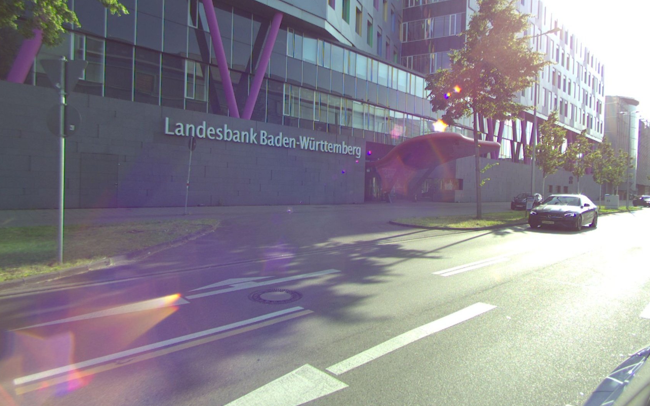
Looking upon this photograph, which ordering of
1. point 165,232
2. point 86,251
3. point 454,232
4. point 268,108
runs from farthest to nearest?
point 268,108 > point 454,232 > point 165,232 > point 86,251

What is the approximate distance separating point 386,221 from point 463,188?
86.6 feet

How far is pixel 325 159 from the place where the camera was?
26.3 metres

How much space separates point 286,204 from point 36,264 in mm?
17811

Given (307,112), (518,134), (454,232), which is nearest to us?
(454,232)

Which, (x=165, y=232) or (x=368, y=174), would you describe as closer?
(x=165, y=232)

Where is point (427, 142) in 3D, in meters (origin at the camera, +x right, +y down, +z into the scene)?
(7.81, -4.44, 29.18)

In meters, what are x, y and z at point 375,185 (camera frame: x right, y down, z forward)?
(4.53, -1.54, 34.71)

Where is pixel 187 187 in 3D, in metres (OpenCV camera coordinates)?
(-5.91, -0.66, 16.21)

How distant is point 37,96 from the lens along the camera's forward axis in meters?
15.1

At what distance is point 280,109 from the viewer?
82.2 ft

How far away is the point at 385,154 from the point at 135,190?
1951 cm

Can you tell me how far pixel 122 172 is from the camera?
17.5 meters

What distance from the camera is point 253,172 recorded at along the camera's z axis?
73.5 feet

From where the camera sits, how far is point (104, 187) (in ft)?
55.7

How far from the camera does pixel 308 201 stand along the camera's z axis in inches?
1006

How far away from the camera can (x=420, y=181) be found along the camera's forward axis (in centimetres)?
3558

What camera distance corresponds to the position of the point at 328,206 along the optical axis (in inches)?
951

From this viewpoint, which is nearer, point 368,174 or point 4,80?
point 4,80

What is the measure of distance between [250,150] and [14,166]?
11.1 meters

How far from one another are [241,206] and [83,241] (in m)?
12.4

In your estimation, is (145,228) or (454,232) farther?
(454,232)

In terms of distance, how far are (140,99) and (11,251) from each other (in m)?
13.6
